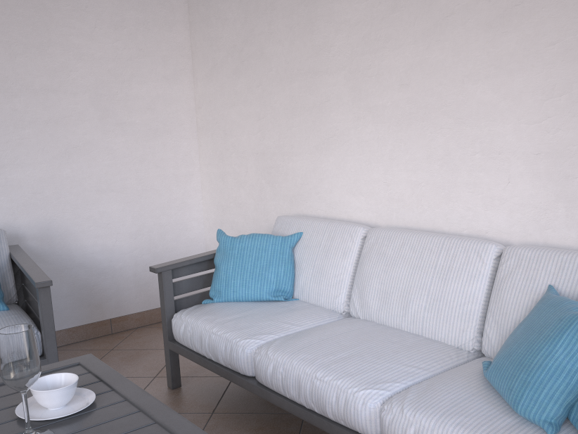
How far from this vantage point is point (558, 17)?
81.5 inches

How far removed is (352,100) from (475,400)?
161 centimetres

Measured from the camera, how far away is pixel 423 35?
2.53 meters

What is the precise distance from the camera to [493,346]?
6.73 ft

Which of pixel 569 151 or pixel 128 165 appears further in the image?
pixel 128 165

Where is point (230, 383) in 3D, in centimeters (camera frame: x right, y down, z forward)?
(-28, 80, 299)

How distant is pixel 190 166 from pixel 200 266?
48.4 inches

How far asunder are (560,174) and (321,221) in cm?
112

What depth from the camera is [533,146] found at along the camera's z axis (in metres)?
2.20

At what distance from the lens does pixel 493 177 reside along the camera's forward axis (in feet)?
7.69

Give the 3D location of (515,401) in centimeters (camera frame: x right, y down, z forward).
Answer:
(59, 49, 160)

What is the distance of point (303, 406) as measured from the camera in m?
2.13

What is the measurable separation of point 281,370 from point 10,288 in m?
1.68

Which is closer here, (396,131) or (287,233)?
(396,131)

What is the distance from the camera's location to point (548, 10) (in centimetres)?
210

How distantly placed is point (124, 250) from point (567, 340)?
2888mm

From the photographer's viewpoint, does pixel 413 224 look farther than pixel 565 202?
Yes

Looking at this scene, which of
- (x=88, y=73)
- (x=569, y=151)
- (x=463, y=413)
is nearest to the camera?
(x=463, y=413)

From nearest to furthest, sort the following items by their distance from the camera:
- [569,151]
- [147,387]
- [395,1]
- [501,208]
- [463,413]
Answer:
[463,413], [569,151], [501,208], [395,1], [147,387]

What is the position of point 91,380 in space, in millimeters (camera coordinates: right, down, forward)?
(-596, 494, 1893)

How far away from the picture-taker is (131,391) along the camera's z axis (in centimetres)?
178

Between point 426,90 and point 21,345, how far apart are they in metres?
1.81

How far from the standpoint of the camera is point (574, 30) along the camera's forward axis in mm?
2032
